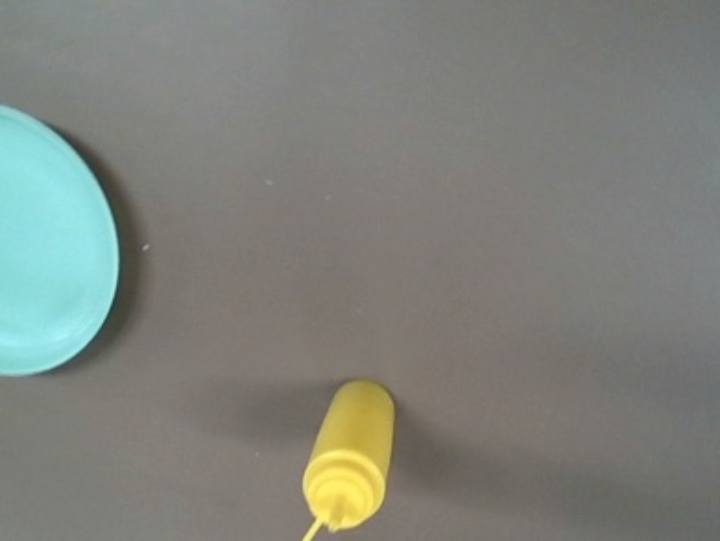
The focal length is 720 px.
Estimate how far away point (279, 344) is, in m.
0.538
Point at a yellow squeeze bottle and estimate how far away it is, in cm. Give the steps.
Position in the image: (346, 479)
Endpoints: (304, 480), (382, 503)
Apparent size = sqrt((382 - 304)^2 + (503 - 480)^2) = 81 px
Physical size ≈ 4.8 cm
Depth = focal length * physical size / apparent size = 720 * 4.8 / 81 = 42.7 cm
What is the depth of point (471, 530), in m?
0.561
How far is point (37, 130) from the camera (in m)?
0.494
